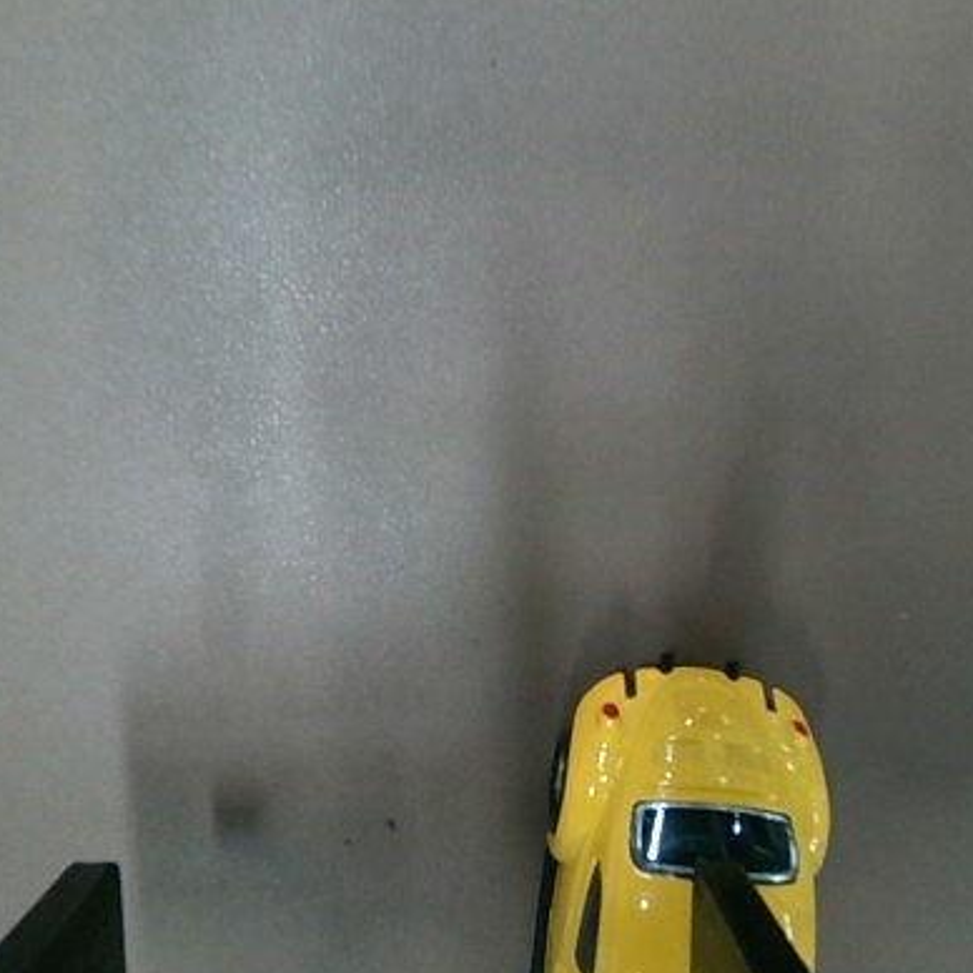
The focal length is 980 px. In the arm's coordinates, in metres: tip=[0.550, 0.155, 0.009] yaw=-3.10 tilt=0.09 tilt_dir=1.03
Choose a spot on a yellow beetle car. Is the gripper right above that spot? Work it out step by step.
Yellow beetle car: pixel (683, 763)
Where the gripper would land: (415, 858)
Error right in the picture: about 0.044 m
Error up in the picture: about 0.024 m
Picture right, in the arm's axes = (cos(yaw), sin(yaw)) = (cos(-3.10), sin(-3.10)) = (-0.999, -0.042)
Picture up, in the arm's axes = (-sin(yaw), cos(yaw)) = (0.042, -0.999)
Move = error right * picture right + error up * picture up = 0.044 * (-0.999, -0.042) + 0.024 * (0.042, -0.999) = (-0.043, -0.026) m
Goal = tip + move = (0.550, 0.155) + (-0.043, -0.026) = (0.507, 0.129) m
Distance to move = sqrt((-0.043)^2 + (-0.026)^2) = 0.050 m
Lined up (within 0.02 m)? 0.050 >= 0.02, so no
